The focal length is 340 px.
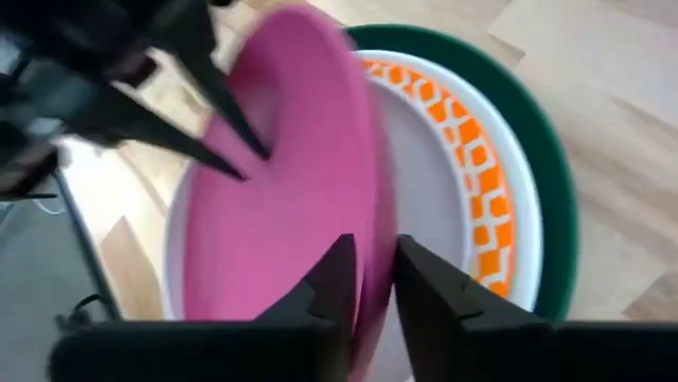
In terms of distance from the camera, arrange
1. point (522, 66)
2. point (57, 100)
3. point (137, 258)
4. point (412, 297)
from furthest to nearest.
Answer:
point (137, 258) → point (522, 66) → point (57, 100) → point (412, 297)

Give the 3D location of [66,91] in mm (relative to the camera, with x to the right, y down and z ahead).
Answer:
(-118, -43, 145)

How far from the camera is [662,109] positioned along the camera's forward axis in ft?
0.567

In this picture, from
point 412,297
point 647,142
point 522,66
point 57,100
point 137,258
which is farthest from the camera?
point 137,258

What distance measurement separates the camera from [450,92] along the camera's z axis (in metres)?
0.180

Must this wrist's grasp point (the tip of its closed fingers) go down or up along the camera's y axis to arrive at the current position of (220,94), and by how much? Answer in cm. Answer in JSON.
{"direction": "up", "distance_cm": 6.8}

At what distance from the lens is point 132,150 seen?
0.358m

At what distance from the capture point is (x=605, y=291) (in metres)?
0.166

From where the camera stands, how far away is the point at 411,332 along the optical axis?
8.3 centimetres

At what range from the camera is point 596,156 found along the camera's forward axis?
0.592 feet

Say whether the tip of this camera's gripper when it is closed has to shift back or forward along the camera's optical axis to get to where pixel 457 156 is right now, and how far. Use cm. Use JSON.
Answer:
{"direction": "forward", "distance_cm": 5.9}

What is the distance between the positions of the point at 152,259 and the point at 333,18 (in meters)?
0.260

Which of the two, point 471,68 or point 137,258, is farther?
point 137,258

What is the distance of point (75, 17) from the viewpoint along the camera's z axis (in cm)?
14.4

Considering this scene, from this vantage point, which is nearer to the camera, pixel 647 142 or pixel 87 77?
pixel 87 77

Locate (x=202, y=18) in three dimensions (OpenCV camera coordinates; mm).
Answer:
(-68, -84, 164)

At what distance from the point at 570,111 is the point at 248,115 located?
0.599 ft

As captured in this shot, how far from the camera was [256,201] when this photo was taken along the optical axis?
181 millimetres

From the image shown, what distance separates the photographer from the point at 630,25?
0.614 feet

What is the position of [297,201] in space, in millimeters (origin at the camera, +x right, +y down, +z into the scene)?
(-22, 4, 158)

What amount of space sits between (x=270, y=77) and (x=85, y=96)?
0.082 metres

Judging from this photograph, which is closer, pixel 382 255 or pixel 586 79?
pixel 382 255

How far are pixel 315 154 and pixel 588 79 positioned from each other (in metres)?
0.161

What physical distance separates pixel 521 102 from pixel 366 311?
141 millimetres

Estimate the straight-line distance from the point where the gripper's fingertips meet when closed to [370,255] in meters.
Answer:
0.028

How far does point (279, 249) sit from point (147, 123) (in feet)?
0.282

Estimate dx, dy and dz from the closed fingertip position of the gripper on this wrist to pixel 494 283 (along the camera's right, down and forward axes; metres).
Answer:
(0.052, 0.019, 0.034)
